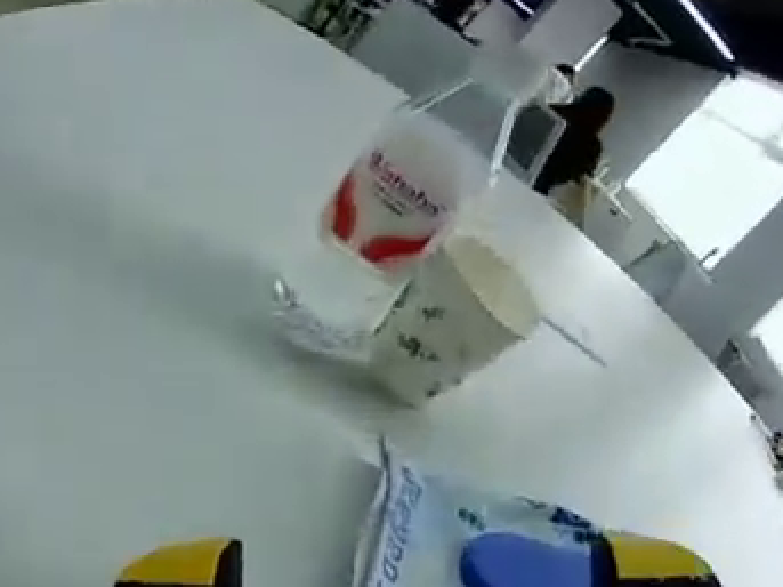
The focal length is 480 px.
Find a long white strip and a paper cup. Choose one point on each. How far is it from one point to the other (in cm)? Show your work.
Long white strip: pixel (521, 5), depth ≈ 487.6 cm
Paper cup: pixel (464, 307), depth ≈ 21.8 cm
Difference across the image ≈ 422.1 cm
Depth difference = 487.6 - 21.8 = 465.8 cm
Distance = sqrt(difference across the image^2 + depth difference^2) = sqrt(422.1^2 + 465.8^2) = 628.6 cm
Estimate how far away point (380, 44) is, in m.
1.007
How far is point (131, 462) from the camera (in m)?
0.145
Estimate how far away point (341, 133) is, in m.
0.501
